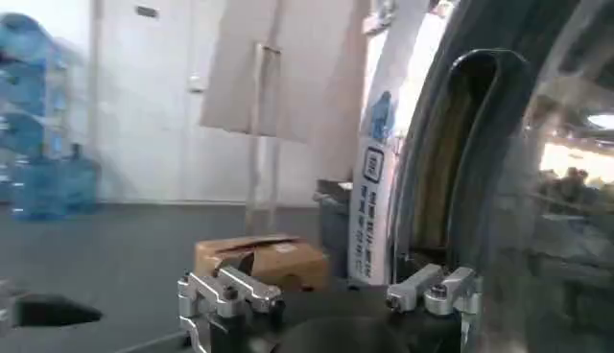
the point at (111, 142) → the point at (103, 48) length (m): 0.82
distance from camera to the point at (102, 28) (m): 2.74
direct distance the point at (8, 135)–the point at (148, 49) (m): 1.28
